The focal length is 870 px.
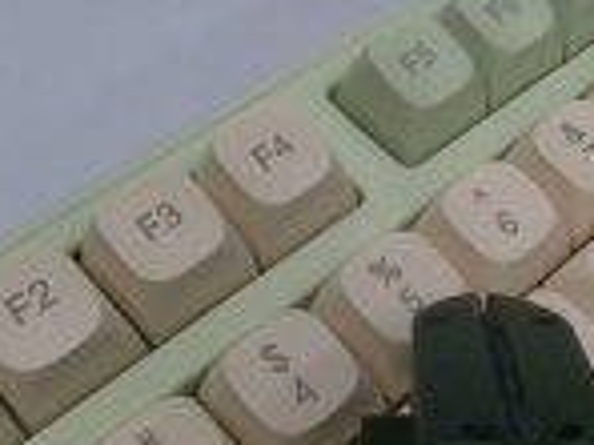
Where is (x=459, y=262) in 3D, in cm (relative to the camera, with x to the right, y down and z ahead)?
(2.2, 0.6, 11.9)

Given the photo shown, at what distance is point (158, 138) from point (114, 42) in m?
0.031

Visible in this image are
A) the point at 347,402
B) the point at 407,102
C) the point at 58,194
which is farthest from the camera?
the point at 58,194

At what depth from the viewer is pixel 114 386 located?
0.372 feet

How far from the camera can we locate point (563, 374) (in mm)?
81

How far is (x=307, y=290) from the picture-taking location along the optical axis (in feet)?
0.397

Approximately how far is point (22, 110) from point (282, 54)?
0.181 feet

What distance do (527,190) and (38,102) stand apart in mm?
110

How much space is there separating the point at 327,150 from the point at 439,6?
4.2 centimetres

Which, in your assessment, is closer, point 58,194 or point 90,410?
point 90,410

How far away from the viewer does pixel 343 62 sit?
0.147m

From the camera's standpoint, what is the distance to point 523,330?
0.089 meters

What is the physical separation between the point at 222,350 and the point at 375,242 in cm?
2.5

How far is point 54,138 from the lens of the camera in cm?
18.3

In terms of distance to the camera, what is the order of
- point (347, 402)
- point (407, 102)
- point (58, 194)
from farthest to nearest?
1. point (58, 194)
2. point (407, 102)
3. point (347, 402)

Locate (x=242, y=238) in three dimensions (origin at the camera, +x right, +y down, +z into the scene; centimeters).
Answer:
(-0.7, 0.2, 12.4)

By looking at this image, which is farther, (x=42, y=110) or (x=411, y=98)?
(x=42, y=110)

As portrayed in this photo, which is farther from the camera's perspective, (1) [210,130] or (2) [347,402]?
(1) [210,130]

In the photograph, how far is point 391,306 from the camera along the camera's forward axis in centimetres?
11.3

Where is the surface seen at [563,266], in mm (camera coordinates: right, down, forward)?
(39, 6, 124)

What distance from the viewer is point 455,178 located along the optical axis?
0.133 meters

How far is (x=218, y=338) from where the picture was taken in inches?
4.60

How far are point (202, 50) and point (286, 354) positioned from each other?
4.12 inches
